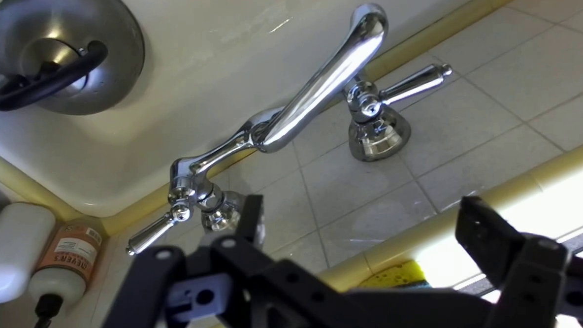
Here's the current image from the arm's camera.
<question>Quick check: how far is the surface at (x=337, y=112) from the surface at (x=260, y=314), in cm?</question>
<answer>42.0</answer>
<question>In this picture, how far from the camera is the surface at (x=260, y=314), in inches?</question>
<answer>3.7</answer>
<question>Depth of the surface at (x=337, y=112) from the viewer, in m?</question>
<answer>0.493</answer>
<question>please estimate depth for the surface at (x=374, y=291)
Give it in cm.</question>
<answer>9.6</answer>
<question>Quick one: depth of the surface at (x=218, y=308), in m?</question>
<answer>0.115</answer>
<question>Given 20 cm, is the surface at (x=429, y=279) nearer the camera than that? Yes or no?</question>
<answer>No</answer>
